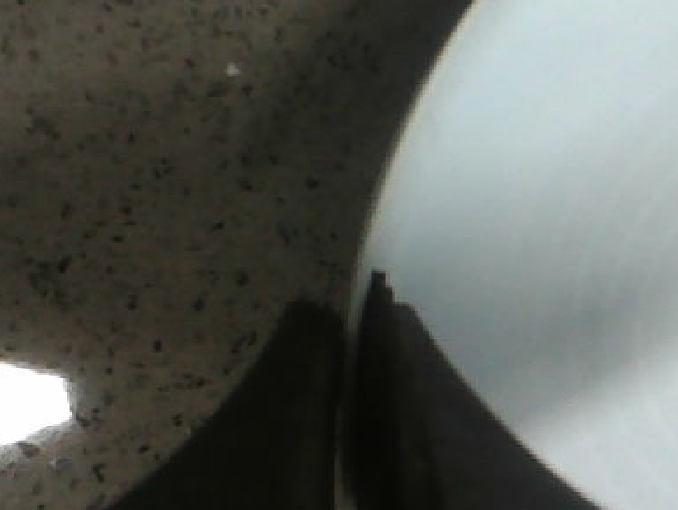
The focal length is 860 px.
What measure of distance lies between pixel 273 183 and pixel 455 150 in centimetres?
3.4

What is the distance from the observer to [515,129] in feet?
0.466

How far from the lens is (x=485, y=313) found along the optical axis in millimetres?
149

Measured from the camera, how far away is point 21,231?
146 mm

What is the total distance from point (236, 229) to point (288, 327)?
44 millimetres

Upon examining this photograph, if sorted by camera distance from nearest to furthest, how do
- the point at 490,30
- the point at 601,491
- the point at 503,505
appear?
the point at 503,505 < the point at 490,30 < the point at 601,491

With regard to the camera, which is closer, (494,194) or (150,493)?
(150,493)

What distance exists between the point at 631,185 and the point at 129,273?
3.53 inches

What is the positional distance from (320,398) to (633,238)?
8.3 centimetres

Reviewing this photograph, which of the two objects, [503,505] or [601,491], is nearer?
[503,505]

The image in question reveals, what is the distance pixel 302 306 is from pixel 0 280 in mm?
59

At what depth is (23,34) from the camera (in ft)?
0.464

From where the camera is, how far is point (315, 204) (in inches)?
6.11

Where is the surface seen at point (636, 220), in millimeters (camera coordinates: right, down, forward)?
(54, -6, 155)

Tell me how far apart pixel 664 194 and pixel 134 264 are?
9.5 cm

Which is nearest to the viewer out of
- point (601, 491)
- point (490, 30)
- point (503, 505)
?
point (503, 505)

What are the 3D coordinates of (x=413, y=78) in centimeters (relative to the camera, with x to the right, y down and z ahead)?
(1.4, -3.2, 15.4)

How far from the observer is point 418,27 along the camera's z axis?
0.503ft

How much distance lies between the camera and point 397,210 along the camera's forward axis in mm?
140

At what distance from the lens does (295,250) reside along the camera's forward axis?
6.13 inches

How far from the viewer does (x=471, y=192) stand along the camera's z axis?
14.3 cm

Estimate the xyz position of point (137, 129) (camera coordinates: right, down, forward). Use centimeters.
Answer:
(-3.5, -2.2, 14.7)

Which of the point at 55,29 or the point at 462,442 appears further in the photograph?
the point at 55,29
